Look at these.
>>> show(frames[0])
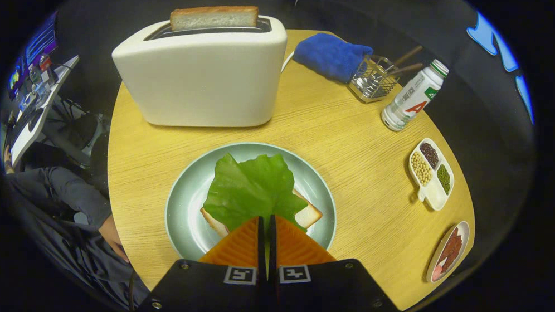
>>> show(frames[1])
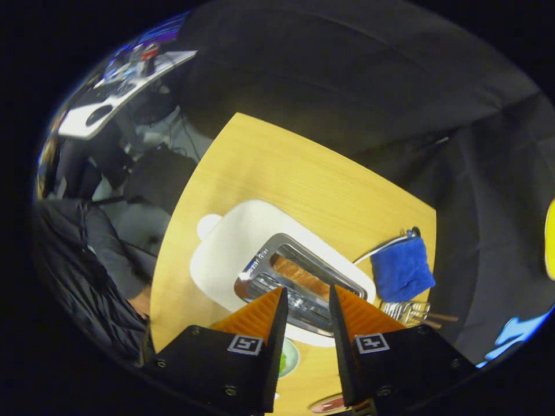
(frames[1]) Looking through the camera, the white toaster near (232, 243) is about 172 millimetres away.
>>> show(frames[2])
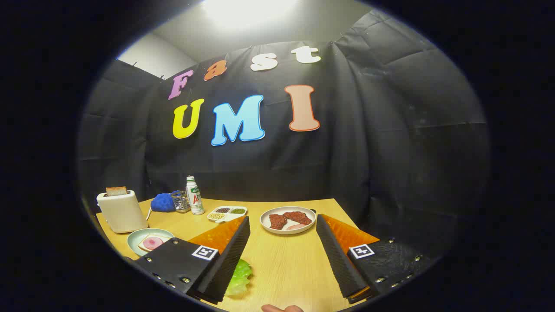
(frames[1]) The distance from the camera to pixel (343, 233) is 413 millimetres.
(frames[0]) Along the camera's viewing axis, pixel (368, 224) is 245 millimetres out.
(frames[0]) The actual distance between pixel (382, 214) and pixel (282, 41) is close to 318 millimetres.
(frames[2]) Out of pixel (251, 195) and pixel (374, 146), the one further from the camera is pixel (251, 195).
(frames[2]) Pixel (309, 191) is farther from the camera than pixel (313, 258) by 499 millimetres.
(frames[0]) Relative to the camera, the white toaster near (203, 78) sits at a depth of 175 millimetres.
